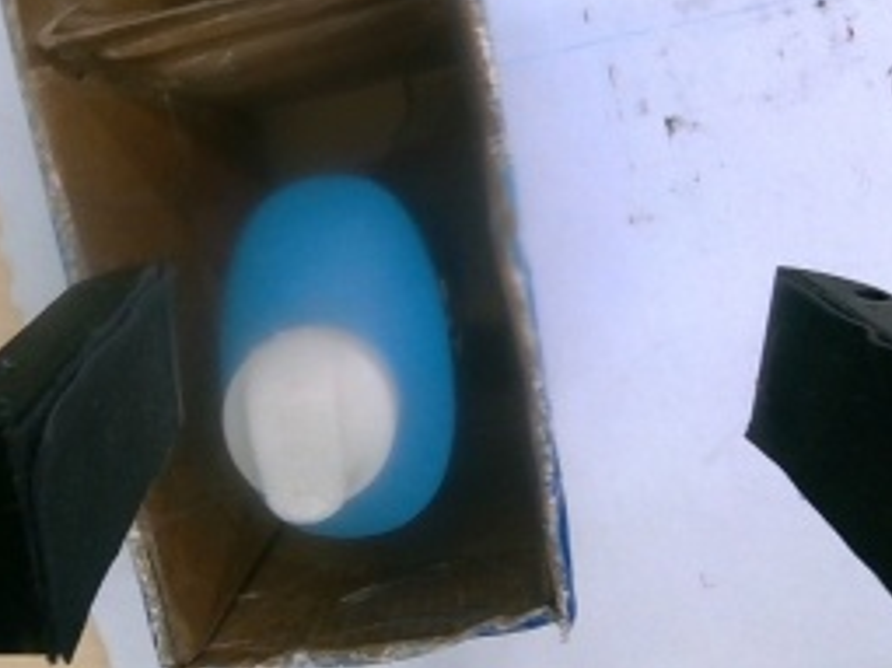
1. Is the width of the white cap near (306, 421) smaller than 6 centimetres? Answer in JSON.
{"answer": true}
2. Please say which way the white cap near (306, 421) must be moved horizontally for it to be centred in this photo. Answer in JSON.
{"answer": "right"}
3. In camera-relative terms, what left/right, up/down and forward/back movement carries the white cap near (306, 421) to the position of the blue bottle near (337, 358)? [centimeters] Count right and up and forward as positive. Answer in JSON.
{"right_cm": 0.5, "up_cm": 1.0, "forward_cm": 0.7}
